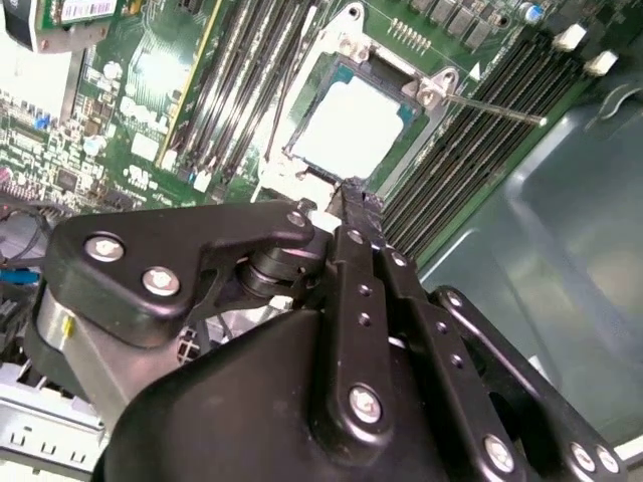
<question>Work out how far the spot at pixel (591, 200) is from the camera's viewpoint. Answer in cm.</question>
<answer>17.1 cm</answer>
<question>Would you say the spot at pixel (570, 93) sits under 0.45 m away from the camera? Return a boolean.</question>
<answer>true</answer>
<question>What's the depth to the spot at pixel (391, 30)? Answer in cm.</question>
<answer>18.7 cm</answer>
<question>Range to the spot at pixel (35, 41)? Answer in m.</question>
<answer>0.133 m</answer>
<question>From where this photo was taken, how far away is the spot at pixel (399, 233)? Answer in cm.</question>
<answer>24.7 cm</answer>
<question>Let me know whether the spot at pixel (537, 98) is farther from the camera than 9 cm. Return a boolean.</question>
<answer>true</answer>
